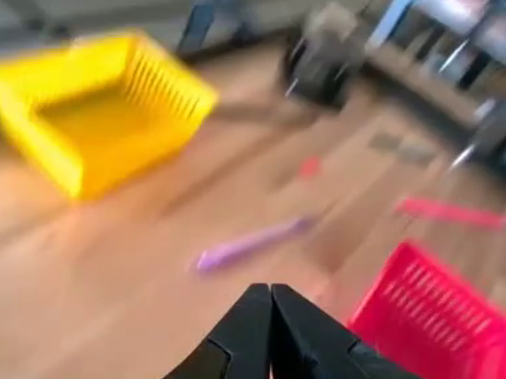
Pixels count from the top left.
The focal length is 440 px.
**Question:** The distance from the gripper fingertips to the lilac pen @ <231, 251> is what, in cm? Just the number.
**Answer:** 25

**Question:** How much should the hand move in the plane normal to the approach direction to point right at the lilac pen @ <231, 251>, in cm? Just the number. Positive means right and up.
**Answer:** -2, -8

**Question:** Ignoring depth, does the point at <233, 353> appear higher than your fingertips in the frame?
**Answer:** no

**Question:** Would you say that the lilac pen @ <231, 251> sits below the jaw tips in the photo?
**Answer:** no

